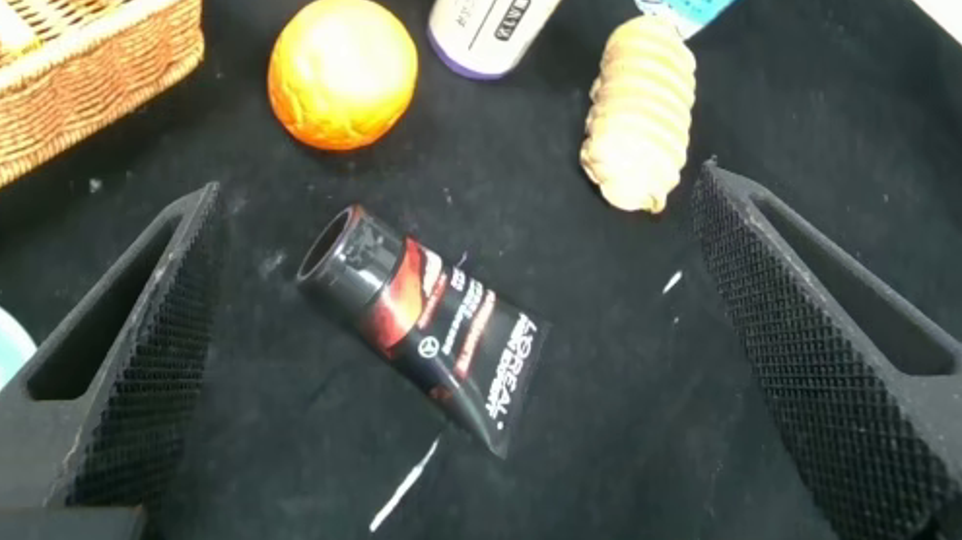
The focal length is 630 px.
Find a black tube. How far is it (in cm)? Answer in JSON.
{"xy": [446, 329], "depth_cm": 28.5}
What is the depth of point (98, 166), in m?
0.295
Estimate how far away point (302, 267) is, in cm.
29.9
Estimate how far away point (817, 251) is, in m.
0.106
